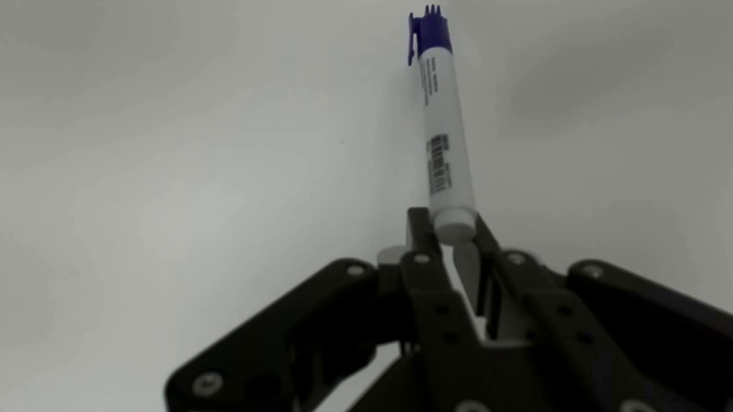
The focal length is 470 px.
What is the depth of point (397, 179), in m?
0.275
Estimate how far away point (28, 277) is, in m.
0.305
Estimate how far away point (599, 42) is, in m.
0.252
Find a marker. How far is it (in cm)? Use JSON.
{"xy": [453, 212], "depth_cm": 14.8}
